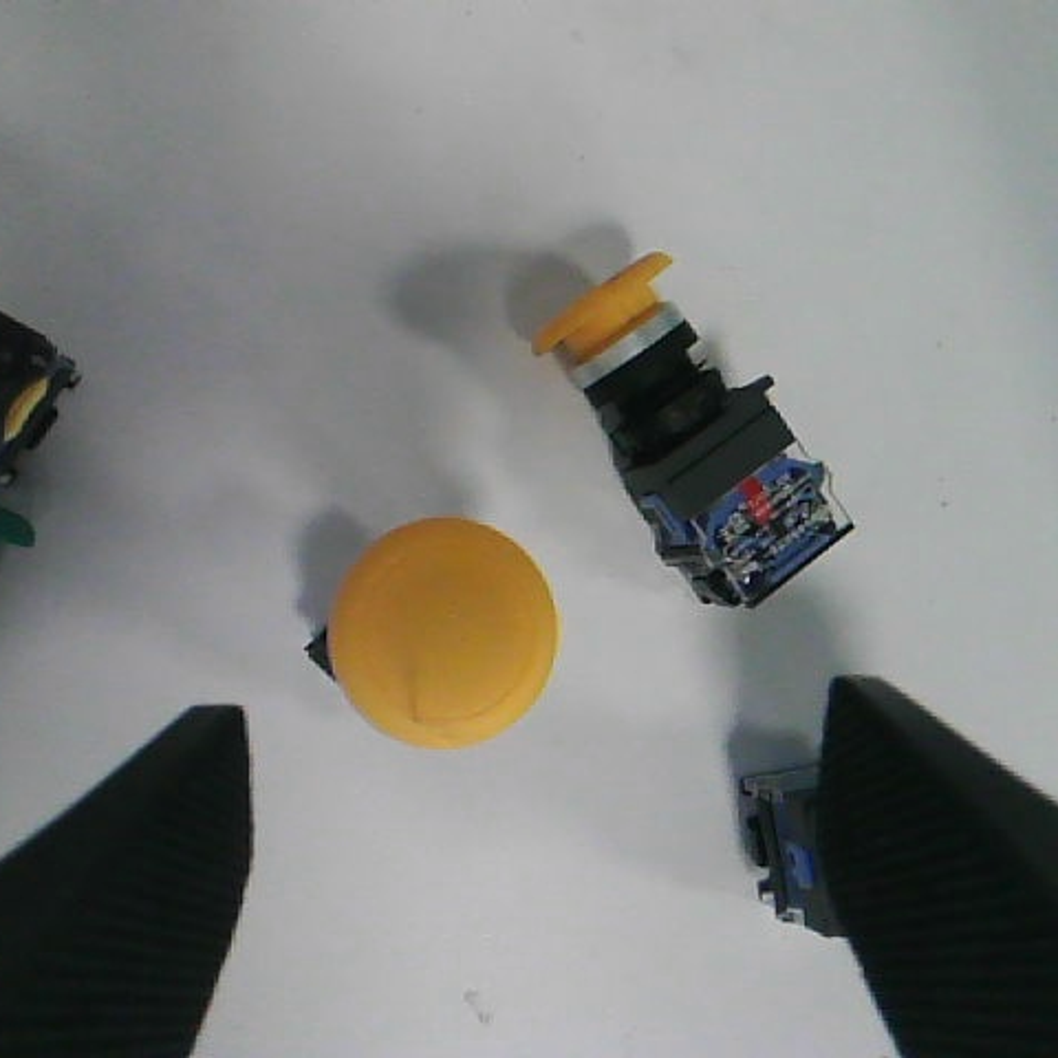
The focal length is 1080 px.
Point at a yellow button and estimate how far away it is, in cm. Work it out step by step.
Position in the image: (441, 627)
Edges: (363, 714), (524, 553)
Span in the image = √((524 − 363)² + (714 − 553)²) = 228 px
Physical span ≈ 3.8 cm
Depth = focal length × physical span / span in the image = 1080 × 3.8 / 228 = 18.0 cm
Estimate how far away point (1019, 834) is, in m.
0.078
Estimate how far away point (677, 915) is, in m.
0.270
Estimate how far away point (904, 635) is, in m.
0.294
